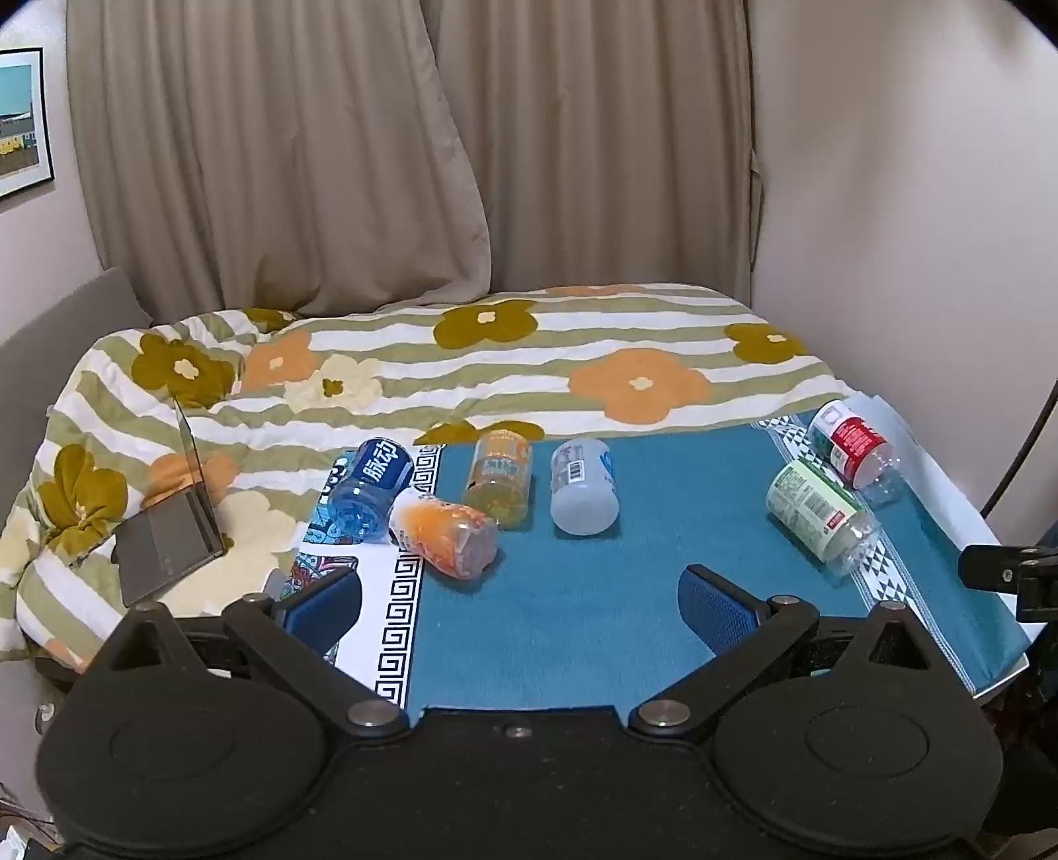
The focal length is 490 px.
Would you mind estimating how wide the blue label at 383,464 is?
54 millimetres, roughly.
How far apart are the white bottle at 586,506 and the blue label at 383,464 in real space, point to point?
Close to 191 millimetres.
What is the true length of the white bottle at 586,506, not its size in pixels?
I'd put the white bottle at 586,506 at 88 millimetres.
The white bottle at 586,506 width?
That'd be about 55 millimetres.
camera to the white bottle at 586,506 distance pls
Somewhere near 413 millimetres.
